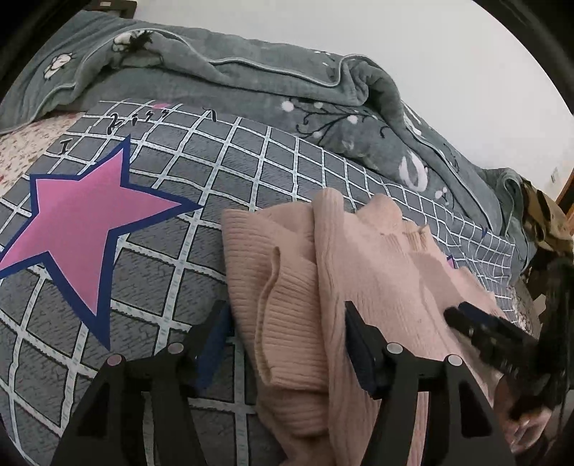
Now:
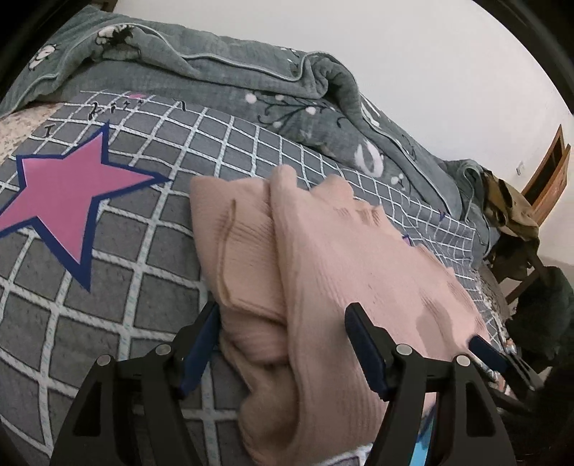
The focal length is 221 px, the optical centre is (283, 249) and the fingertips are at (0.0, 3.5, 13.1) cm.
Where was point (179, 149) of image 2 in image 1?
[211, 167]
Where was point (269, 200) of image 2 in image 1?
[313, 230]
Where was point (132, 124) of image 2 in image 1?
[156, 138]
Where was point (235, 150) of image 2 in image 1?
[274, 167]
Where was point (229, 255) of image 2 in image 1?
[269, 319]
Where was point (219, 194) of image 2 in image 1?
[257, 232]
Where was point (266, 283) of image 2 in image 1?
[309, 348]
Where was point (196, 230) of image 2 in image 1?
[230, 278]
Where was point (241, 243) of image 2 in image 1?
[283, 302]
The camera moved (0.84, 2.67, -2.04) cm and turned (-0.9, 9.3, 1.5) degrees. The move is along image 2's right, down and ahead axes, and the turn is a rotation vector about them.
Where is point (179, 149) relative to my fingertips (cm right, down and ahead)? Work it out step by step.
In image 1: (211, 167)
Lens distortion: too large to triangulate
Estimated depth ≈ 19.6 cm
Right of the camera ≈ -10.8 cm
Down from the camera ≈ -10.5 cm
Offset = (right, down, depth) − fingertips = (-10.8, -10.5, 19.6) − (0.0, 3.5, 13.1) = (-10.8, -14.0, 6.5) cm
Would closing now pinch that exact spot? no
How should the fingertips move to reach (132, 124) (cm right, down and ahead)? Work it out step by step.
In image 1: (156, 138)
Lens distortion: too large to triangulate
Estimated depth ≈ 17.1 cm
Right of the camera ≈ -16.7 cm
Down from the camera ≈ -13.8 cm
Offset = (right, down, depth) − fingertips = (-16.7, -13.8, 17.1) − (0.0, 3.5, 13.1) = (-16.7, -17.3, 4.0) cm
Would closing now pinch that exact spot? no
